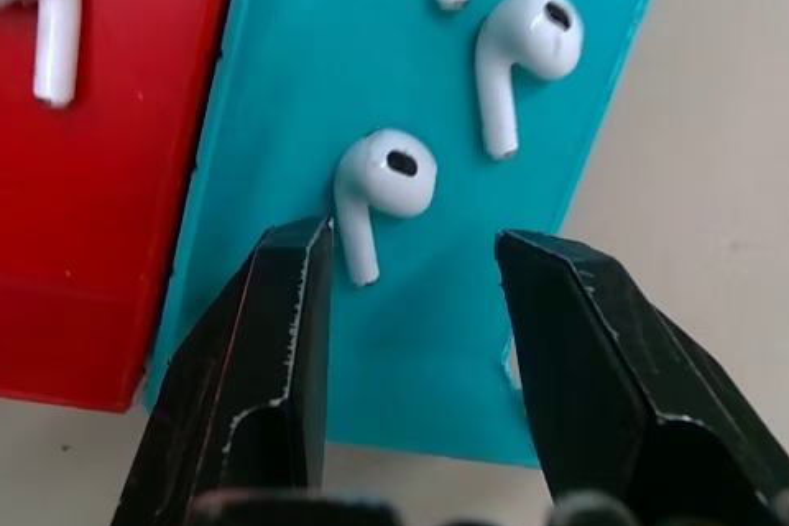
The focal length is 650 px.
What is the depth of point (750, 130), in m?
0.126
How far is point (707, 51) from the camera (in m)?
0.118
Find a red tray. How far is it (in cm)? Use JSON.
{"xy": [15, 222], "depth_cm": 10.3}
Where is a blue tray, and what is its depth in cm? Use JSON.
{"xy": [341, 50], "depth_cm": 10.4}
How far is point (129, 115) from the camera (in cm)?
10.1
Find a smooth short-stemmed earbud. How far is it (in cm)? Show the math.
Pixel: (388, 173)
Endpoints: (342, 242), (416, 138)
Apparent span = sqrt((416 - 342)**2 + (242 - 138)**2) = 128 px
Physical span ~ 2.2 cm
Distance from the camera = focal length * physical span / apparent span = 650 * 2.2 / 128 = 11.2 cm
